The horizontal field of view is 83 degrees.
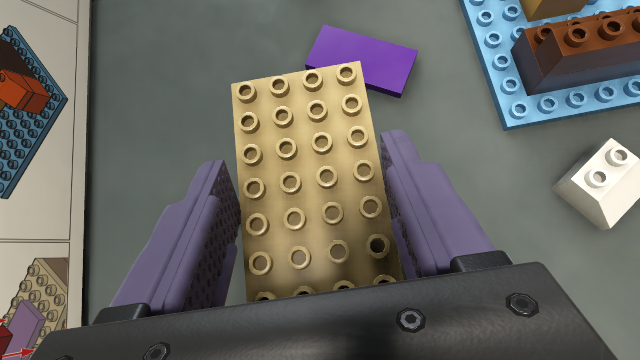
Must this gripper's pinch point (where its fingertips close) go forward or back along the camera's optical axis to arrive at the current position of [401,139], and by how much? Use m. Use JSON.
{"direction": "back", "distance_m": 0.019}

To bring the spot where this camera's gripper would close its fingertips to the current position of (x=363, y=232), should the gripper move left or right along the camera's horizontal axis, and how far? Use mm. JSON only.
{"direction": "right", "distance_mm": 23}

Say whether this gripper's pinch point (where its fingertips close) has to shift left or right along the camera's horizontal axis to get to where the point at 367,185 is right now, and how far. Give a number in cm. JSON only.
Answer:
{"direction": "right", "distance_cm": 2.6}

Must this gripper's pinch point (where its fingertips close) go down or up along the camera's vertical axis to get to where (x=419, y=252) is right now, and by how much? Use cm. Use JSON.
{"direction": "down", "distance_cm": 2.0}

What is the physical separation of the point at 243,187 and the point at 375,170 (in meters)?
0.058

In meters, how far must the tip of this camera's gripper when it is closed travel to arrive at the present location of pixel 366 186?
0.026

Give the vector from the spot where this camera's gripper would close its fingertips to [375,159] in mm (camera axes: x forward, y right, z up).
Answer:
(4, 30, 7)

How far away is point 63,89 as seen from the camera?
228 mm

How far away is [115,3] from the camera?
266 mm

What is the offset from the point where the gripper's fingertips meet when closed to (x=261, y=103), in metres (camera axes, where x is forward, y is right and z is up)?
(0.018, -0.022, 0.034)

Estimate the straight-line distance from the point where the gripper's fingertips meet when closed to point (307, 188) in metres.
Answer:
0.007

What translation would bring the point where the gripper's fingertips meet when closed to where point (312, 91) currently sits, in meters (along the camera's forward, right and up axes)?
(0.016, 0.002, 0.039)

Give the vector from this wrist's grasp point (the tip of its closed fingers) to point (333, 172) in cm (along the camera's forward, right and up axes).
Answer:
(0.0, 1.1, 0.1)

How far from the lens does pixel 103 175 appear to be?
8.98 inches

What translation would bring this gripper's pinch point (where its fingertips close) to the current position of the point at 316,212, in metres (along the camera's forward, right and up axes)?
(0.000, 0.004, -0.016)

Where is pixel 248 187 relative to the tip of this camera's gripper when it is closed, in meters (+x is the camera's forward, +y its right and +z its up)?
(0.005, -0.026, -0.006)

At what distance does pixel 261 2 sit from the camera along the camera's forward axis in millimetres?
253

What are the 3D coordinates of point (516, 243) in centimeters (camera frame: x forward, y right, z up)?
(19.2, 10.5, -3.4)

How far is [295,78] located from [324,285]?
0.096 meters

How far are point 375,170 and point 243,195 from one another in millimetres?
59
